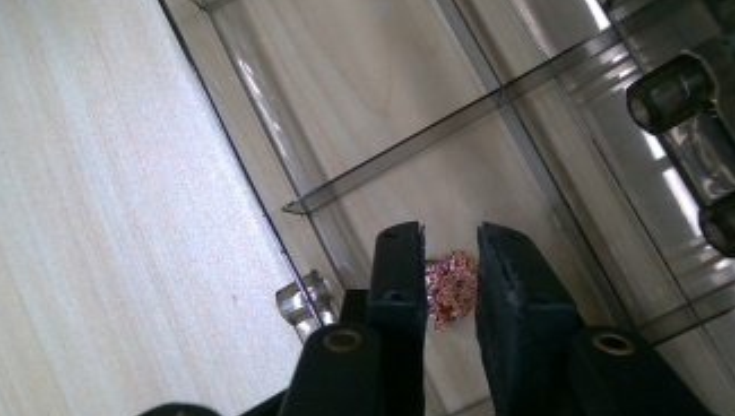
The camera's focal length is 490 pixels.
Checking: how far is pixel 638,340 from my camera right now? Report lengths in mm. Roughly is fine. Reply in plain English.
Roughly 65 millimetres from the viewpoint.
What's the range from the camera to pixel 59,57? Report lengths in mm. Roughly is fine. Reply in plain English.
Looks like 169 millimetres.
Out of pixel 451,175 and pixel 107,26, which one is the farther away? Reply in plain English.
Pixel 107,26, it's more distant.
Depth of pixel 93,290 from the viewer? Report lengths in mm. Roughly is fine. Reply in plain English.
About 159 millimetres.
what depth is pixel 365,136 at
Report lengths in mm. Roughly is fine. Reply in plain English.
Maybe 147 millimetres.
